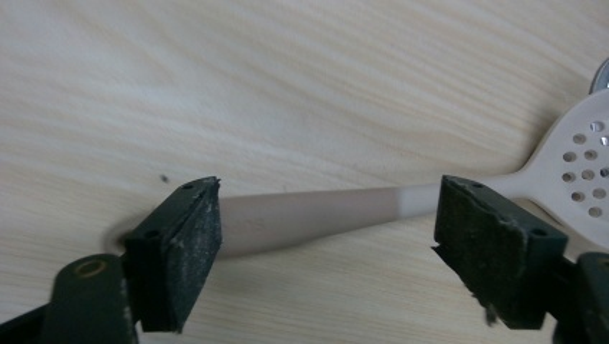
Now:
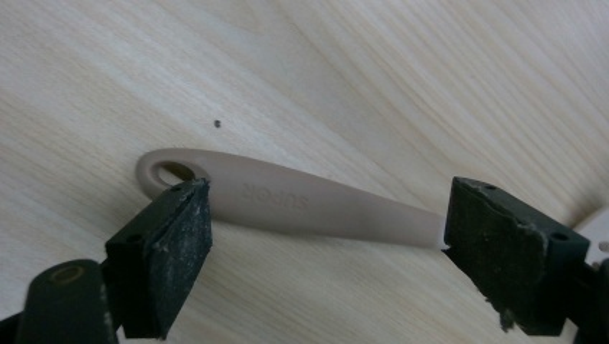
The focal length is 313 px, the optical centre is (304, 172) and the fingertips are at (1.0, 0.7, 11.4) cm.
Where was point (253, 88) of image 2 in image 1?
[186, 134]
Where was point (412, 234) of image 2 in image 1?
[384, 212]
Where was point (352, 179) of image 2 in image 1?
[307, 182]
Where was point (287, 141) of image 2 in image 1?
[234, 170]
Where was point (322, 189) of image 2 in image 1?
[285, 204]
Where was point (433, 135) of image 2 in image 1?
[371, 114]
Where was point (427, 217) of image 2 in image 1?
[395, 193]
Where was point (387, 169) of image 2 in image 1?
[337, 161]
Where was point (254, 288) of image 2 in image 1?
[249, 310]
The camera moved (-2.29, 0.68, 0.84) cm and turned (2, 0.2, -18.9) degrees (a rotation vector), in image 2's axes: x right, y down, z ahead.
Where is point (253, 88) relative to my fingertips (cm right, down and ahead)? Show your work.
Same point in image 1: (186, 134)
Lens distortion: small
With the camera's turn undone = (186, 134) rotated by (-2, -0.2, 18.9) degrees = (202, 109)
Shift in x = 202 - 253 = -51 px
Pixels from centre = 202 - 304 = -102 px
Depth = (focal length · move right - pixels from centre · move ahead) / shift = (313 · (-2.29) - (-102) · 0.84) / (-51) = (-716.77 - (-85.68)) / (-51) = -631.09 / (-51) = 12.4 cm
Right of the camera = (x - centre x) · depth / focal length = (253 - 304) · 12.4 / 313 = -2.0 cm
Down from the camera = (y - centre y) · depth / focal length = (88 - 172) · 12.4 / 313 = -3.3 cm
From the fingertips = (right, down, depth) - fingertips = (-2.0, -3.3, 12.4) - (1.0, 0.7, 11.4) = (-3.0, -4.0, 1.0) cm
Between the fingers? no
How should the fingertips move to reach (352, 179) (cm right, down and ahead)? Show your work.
Same point in image 1: (307, 182)
Lens distortion: small
With the camera's turn undone = (307, 182) rotated by (-2, -0.2, 18.9) degrees = (301, 193)
Shift in x = 301 - 352 = -51 px
Pixels from centre = 301 - 304 = -3 px
Depth = (focal length · move right - pixels from centre · move ahead) / shift = (313 · (-2.29) - (-3) · 0.84) / (-51) = (-716.77 - (-2.52)) / (-51) = -714.25 / (-51) = 14.0 cm
Right of the camera = (x - centre x) · depth / focal length = (352 - 304) · 14.0 / 313 = 2.1 cm
Down from the camera = (y - centre y) · depth / focal length = (179 - 172) · 14.0 / 313 = 0.3 cm
From the fingertips = (right, down, depth) - fingertips = (2.1, 0.3, 14.0) - (1.0, 0.7, 11.4) = (1.1, -0.4, 2.6) cm
Between the fingers? no
